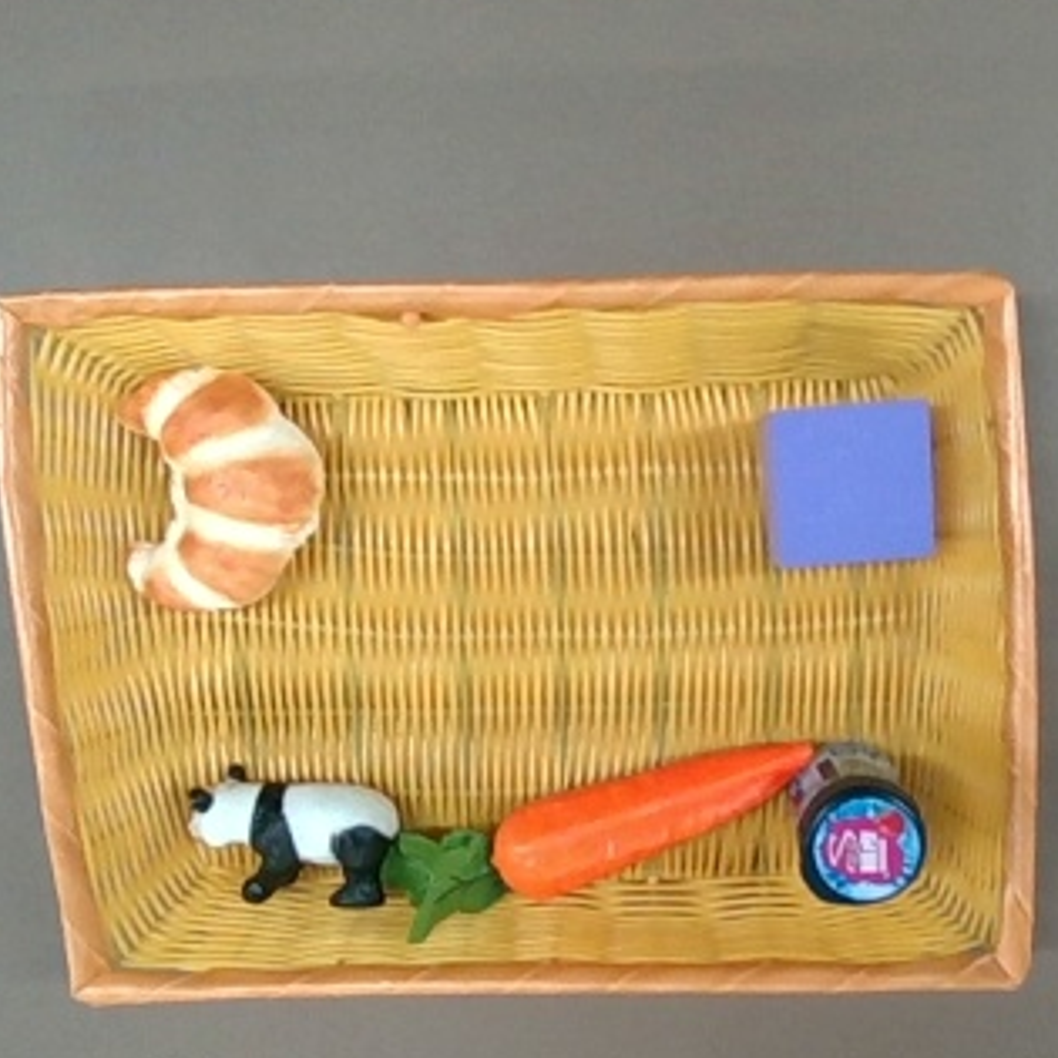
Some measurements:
Measured along its longest side, the basket at 535,599 is about 396 millimeters.
The true width of the basket at 535,599 is 276 millimeters.
